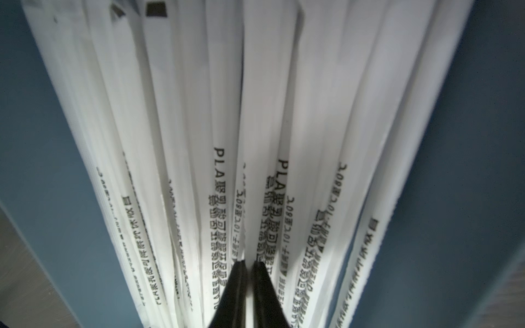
sideways + vertical offset from gripper axis to the straws at pixel [267, 113]
Answer in mm.
=> 4 mm right; 73 mm up
What's the remaining forward stroke to the straws at pixel [267, 113], in mm?
=> 7 mm
